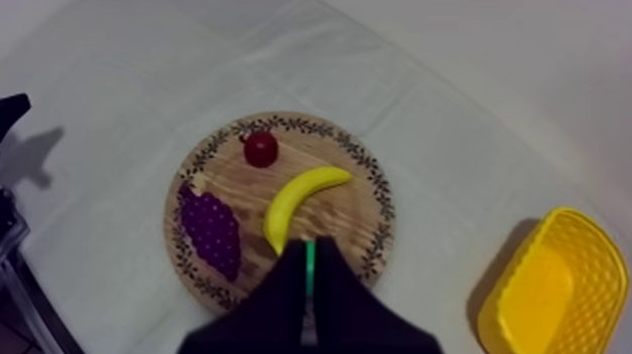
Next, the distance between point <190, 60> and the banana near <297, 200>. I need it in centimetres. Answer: 31.6
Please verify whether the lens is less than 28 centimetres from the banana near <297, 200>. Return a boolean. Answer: false
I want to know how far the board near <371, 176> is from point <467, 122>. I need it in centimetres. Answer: 20.2
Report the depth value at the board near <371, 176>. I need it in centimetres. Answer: 53.5
